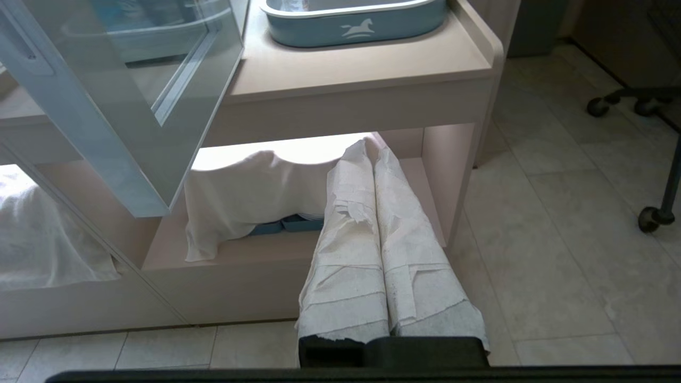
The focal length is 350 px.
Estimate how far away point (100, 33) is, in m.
0.265
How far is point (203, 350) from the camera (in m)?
1.152
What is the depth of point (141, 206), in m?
0.331
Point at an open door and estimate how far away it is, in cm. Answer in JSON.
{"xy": [106, 106], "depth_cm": 26.5}
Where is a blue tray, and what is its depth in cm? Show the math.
Location: (356, 21)
Edges: (268, 24), (441, 24)
Apparent size = 441 - 268 = 173 px
Physical size: about 31.0 cm
Distance = focal length * physical size / apparent size = 350 * 31.0 / 173 = 62.7 cm
